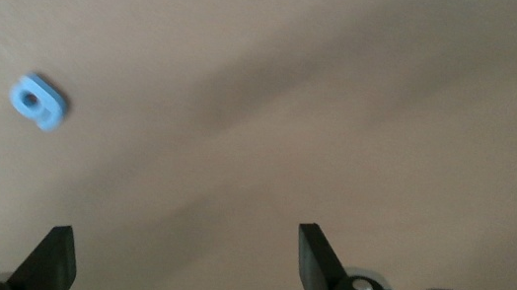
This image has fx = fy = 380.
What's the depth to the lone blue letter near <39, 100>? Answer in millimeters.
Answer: approximately 238 millimeters
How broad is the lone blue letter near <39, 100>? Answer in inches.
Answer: approximately 1.4 inches
